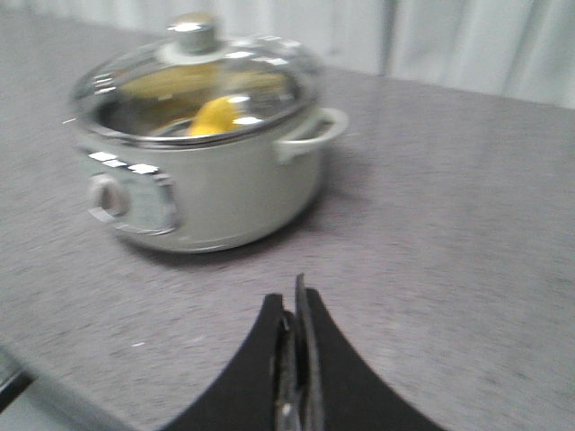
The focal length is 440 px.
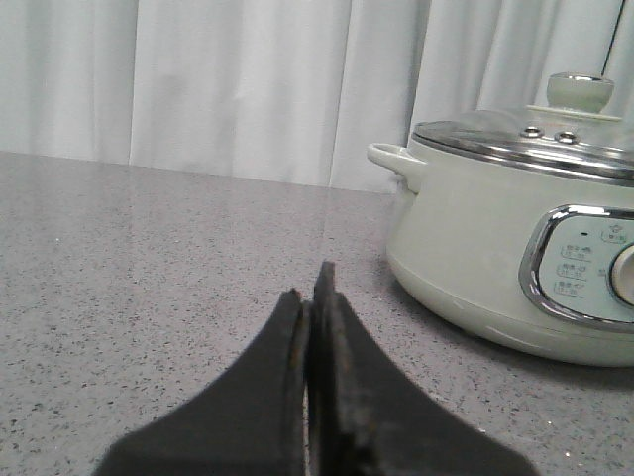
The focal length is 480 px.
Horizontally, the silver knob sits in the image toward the right.
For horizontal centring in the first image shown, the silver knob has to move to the right.
